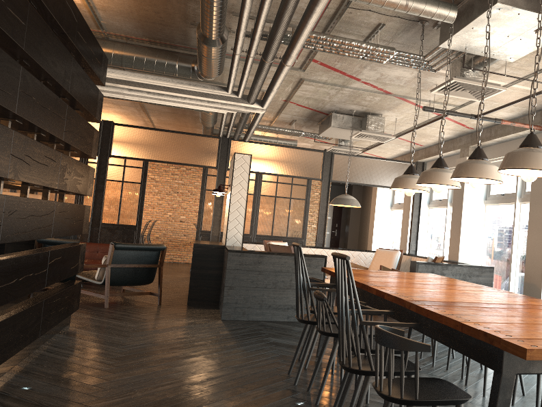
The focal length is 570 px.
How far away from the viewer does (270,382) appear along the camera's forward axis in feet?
14.2

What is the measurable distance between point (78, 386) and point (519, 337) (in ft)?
10.2

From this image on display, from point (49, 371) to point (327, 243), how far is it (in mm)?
14688

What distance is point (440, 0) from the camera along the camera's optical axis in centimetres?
448

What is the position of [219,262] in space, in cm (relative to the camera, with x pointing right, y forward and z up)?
(-65, 822, -80)

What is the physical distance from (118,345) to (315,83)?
4119 mm

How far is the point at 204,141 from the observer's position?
1126 centimetres

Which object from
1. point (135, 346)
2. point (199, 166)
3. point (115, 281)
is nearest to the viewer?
point (135, 346)

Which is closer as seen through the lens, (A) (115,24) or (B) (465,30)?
(B) (465,30)

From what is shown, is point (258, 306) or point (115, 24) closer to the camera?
point (115, 24)

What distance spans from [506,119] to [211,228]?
18.9ft

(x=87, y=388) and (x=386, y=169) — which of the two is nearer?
(x=87, y=388)

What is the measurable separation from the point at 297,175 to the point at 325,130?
1.71 meters

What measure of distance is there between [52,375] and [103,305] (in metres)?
3.41

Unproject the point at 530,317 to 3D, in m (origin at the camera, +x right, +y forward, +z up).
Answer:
(1.28, 2.63, -0.58)

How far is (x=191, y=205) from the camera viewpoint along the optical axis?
52.3 feet

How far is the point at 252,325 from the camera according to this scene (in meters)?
6.71

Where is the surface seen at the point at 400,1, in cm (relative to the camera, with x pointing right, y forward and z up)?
(93, 412, 150)

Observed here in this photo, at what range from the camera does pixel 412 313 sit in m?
3.09

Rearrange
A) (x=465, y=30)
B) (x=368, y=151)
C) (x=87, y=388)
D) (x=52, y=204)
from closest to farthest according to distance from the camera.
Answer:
(x=87, y=388) → (x=465, y=30) → (x=52, y=204) → (x=368, y=151)

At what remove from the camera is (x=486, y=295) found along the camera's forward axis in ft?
11.9

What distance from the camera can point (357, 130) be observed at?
31.4ft

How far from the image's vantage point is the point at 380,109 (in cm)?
877
